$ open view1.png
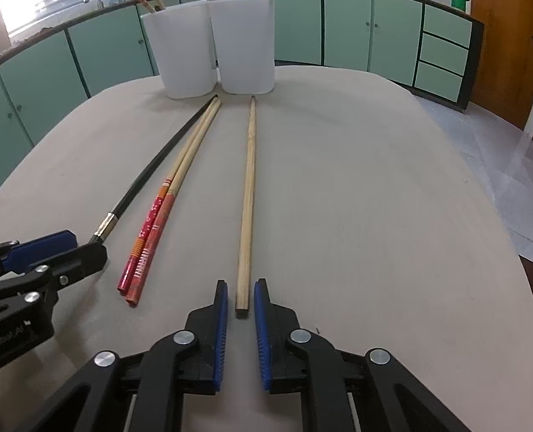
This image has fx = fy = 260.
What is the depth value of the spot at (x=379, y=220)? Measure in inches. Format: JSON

{"estimate_in": 6.0}

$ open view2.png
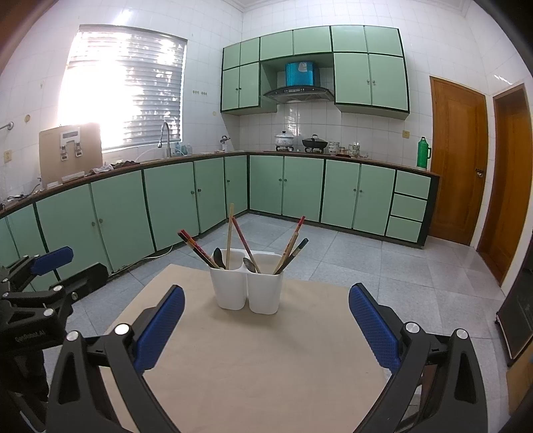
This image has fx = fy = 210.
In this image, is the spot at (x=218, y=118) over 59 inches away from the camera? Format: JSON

{"estimate": true}

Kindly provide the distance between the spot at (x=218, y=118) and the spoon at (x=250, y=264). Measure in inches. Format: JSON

{"estimate_in": 105.3}

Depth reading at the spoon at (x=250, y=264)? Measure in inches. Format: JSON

{"estimate_in": 15.6}

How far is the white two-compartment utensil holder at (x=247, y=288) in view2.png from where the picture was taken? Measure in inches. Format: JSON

{"estimate_in": 16.5}

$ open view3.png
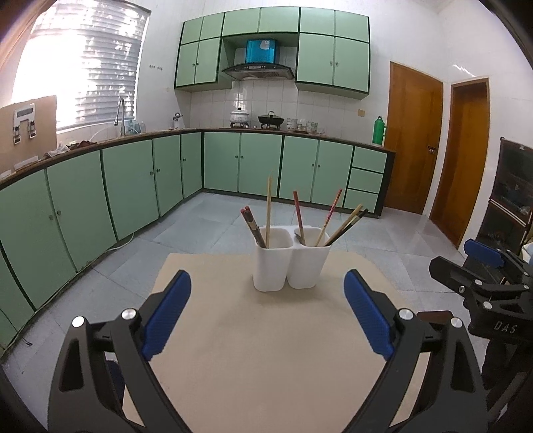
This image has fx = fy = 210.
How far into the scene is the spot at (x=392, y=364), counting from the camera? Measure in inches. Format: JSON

{"estimate_in": 2.0}

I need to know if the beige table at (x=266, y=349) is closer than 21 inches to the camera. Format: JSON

{"estimate": true}

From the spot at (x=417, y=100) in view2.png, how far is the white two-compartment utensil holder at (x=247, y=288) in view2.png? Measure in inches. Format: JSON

{"estimate_in": 107.2}

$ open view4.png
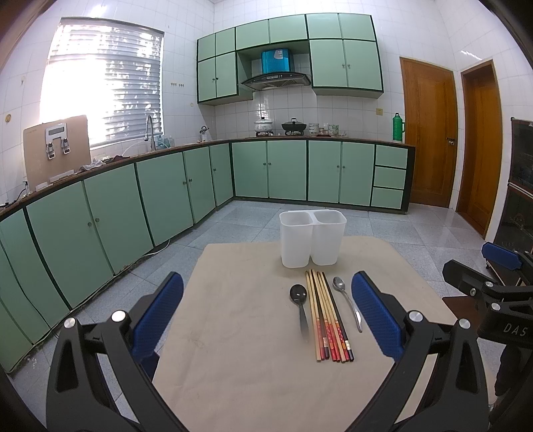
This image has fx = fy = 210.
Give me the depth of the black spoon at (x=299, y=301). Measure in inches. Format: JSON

{"estimate_in": 14.9}

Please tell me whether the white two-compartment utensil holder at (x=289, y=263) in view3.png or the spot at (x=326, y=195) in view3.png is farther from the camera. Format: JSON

{"estimate": "spot at (x=326, y=195) in view3.png"}

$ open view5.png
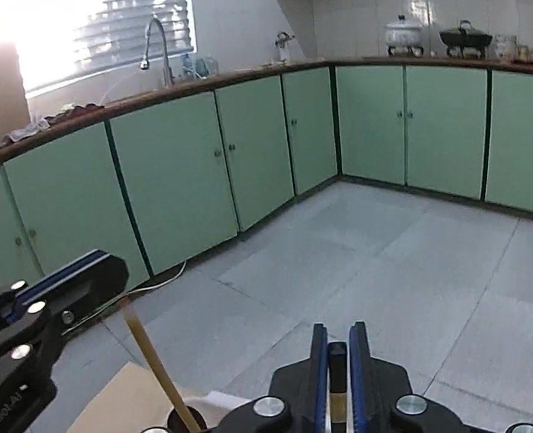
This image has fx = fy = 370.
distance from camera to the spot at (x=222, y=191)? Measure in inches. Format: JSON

{"estimate_in": 67.4}

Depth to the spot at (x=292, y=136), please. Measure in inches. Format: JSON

{"estimate_in": 77.8}

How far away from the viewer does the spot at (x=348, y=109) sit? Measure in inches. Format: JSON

{"estimate_in": 84.1}

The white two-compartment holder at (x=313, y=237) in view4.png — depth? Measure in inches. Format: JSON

{"estimate_in": 18.0}

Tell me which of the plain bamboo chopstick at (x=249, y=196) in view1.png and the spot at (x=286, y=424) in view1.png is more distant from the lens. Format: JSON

{"estimate": "plain bamboo chopstick at (x=249, y=196) in view1.png"}

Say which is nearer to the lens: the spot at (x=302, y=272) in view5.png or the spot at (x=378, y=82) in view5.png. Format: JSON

{"estimate": "spot at (x=302, y=272) in view5.png"}

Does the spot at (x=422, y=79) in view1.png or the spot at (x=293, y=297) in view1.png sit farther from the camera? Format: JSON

{"estimate": "spot at (x=422, y=79) in view1.png"}

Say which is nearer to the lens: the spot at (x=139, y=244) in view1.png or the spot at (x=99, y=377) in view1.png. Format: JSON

{"estimate": "spot at (x=99, y=377) in view1.png"}

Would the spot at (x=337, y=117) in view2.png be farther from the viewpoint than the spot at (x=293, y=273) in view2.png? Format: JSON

{"estimate": true}

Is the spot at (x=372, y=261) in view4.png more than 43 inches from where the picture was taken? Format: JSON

{"estimate": false}

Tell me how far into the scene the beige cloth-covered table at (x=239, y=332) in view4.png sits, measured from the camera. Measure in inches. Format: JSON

{"estimate_in": 12.5}

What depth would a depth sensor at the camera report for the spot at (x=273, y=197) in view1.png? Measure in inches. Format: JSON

{"estimate_in": 6.6}

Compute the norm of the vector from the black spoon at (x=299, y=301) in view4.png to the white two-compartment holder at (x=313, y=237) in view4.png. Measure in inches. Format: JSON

{"estimate_in": 5.8}

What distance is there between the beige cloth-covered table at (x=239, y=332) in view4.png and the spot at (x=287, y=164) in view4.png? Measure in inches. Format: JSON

{"estimate_in": 83.0}

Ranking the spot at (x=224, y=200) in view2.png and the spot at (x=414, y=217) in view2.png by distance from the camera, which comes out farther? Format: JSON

{"estimate": "spot at (x=224, y=200) in view2.png"}

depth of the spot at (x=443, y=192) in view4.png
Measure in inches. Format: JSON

{"estimate_in": 83.7}

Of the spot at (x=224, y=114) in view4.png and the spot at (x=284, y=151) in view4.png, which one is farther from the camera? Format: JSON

{"estimate": "spot at (x=224, y=114) in view4.png"}

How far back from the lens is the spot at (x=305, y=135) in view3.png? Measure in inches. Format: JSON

{"estimate_in": 76.3}

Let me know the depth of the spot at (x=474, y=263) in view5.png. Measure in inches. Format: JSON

{"estimate_in": 52.6}

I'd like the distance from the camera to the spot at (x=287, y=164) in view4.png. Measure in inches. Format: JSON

{"estimate_in": 88.4}

